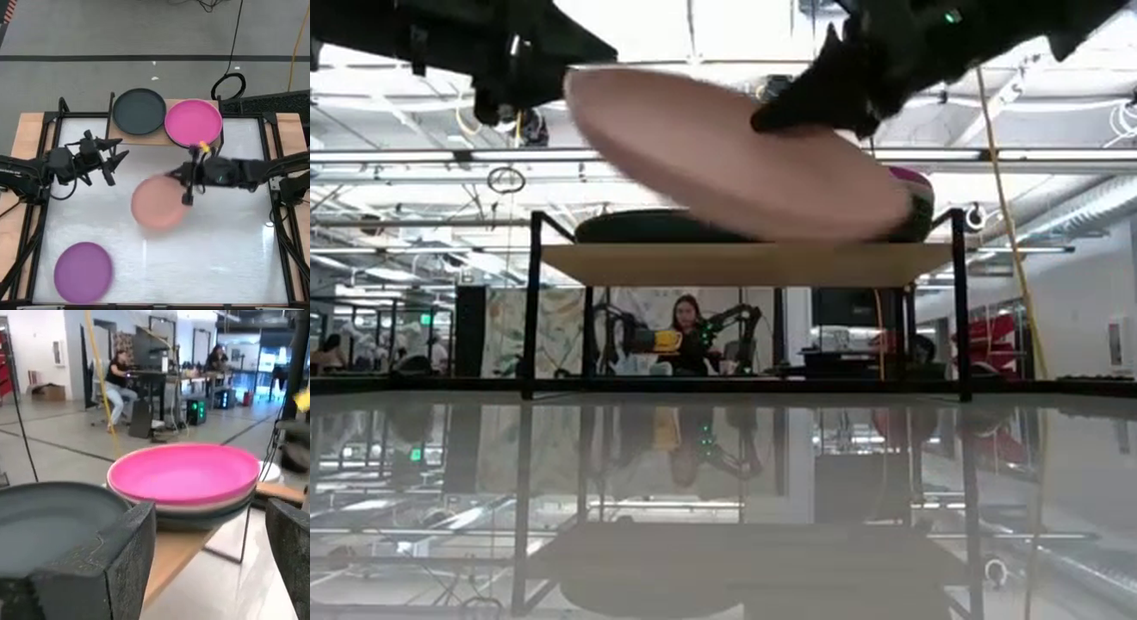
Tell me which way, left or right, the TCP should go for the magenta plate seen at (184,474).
left

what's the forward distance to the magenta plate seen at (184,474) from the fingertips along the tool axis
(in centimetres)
29 centimeters

